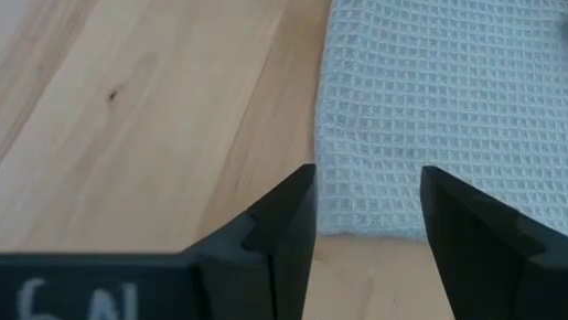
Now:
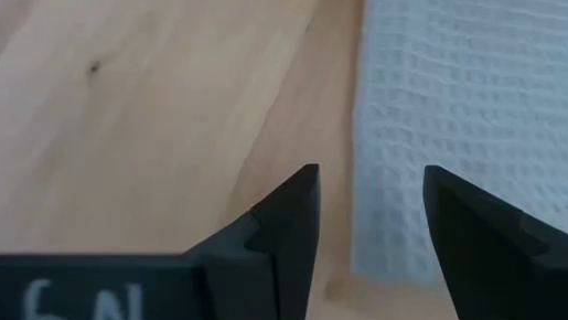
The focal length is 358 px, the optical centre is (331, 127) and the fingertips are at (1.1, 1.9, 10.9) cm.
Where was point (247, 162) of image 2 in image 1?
[224, 170]
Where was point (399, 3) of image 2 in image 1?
[351, 30]
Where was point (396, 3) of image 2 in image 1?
[349, 30]
